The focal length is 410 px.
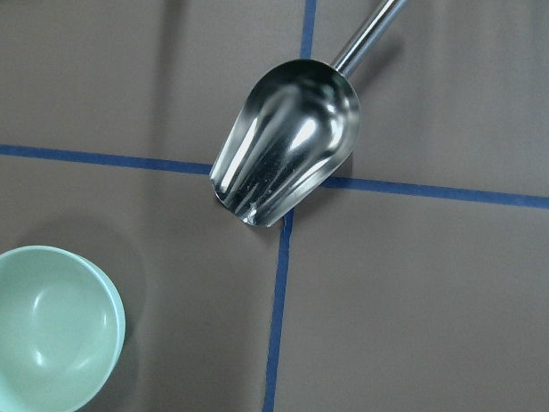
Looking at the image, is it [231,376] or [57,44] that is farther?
[57,44]

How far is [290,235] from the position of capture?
373mm

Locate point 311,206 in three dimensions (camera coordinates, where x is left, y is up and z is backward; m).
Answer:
(-0.034, -0.001, -0.374)

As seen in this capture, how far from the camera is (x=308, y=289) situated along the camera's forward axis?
1.209ft

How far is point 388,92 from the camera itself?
0.375 meters

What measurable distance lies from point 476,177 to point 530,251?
0.259ft

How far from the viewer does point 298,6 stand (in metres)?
0.386

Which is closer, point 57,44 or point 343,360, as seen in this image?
point 343,360

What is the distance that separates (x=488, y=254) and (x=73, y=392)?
37.6cm

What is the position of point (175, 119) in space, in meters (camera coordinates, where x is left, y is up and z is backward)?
(0.093, 0.081, -0.386)

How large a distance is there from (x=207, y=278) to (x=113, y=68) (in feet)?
0.719

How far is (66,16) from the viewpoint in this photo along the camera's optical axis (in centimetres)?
39.9

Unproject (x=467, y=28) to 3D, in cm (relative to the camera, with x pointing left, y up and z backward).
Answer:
(-17.6, 16.3, -37.5)

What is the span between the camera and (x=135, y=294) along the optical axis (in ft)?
1.243

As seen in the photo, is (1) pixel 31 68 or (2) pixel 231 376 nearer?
(2) pixel 231 376

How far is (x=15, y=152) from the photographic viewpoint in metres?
0.393

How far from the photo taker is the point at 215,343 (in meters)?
0.370

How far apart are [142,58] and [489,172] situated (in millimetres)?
337

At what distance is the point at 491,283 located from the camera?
360 millimetres

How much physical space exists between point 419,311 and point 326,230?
0.351ft

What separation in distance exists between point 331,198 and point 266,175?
2.49 inches
